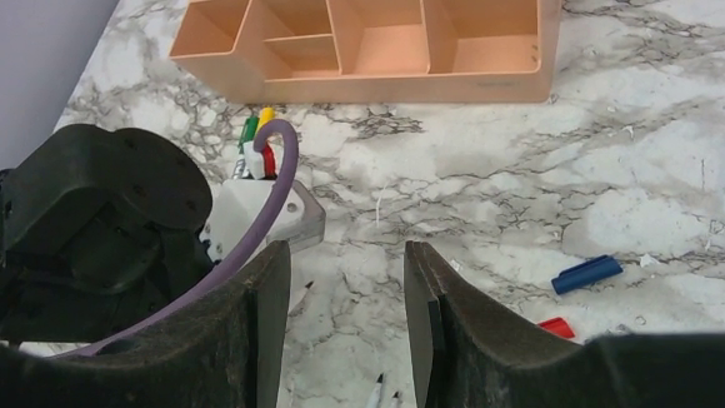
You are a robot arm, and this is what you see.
- What direction, left or right, puts the gripper in line with the peach organizer at x=460, y=25?
- Right.
- how far is the blue cap at x=599, y=268 away from the gripper tips
Roughly is fine.
- Approx. 8 in.
- Find the depth of the peach organizer at x=460, y=25. Roughly is fine.
- Approx. 16 in.
